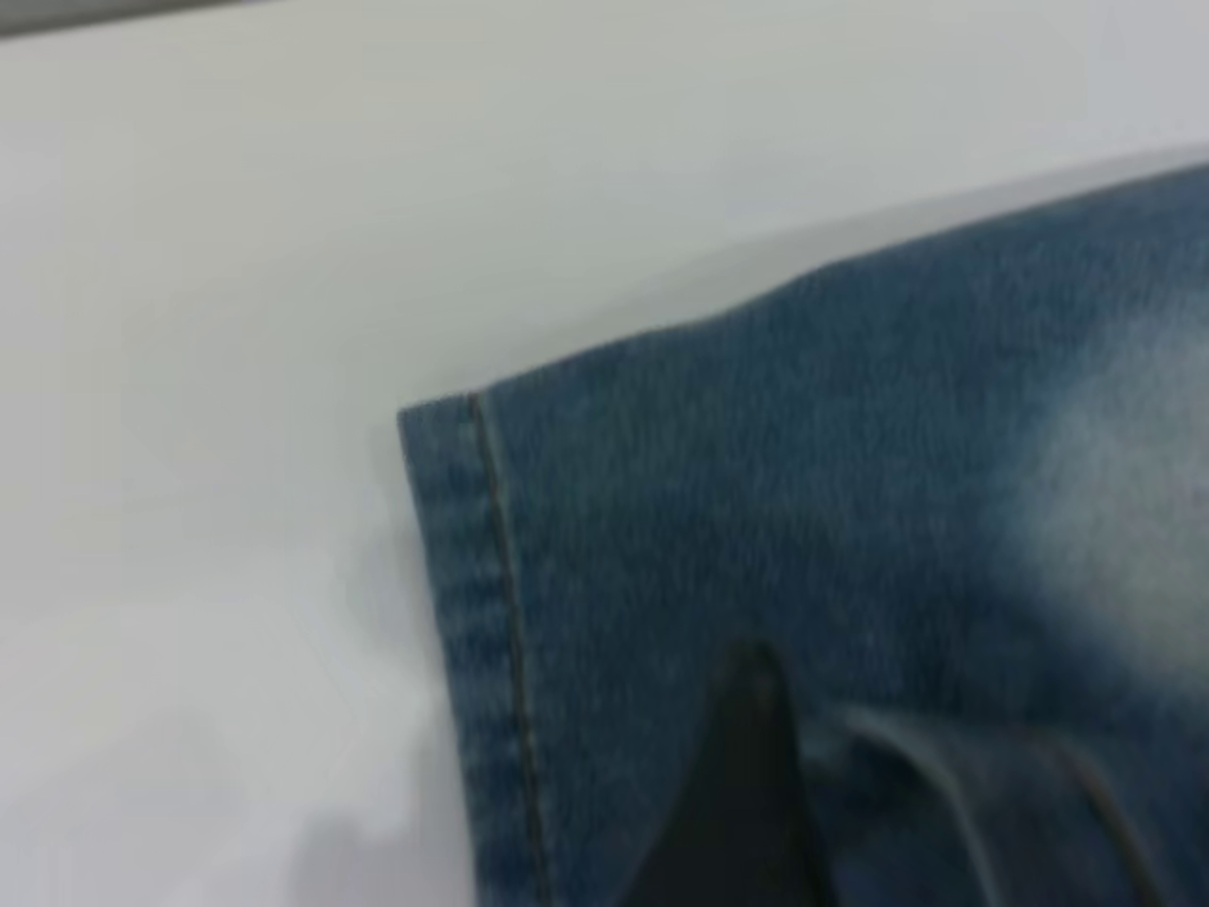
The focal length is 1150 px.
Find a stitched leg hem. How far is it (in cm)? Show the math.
Pixel: (493, 622)
Edge pixels: (445, 659), (518, 647)
Size in the image = sqrt((518 - 445)**2 + (659 - 647)**2) = 74 px
Actual size ~ 1.5 cm
Distance from the camera = focal length * actual size / size in the image = 1150 * 1.5 / 74 = 23.3 cm
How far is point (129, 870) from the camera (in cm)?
22.1
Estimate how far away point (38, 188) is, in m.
0.25
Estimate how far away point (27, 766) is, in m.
0.22
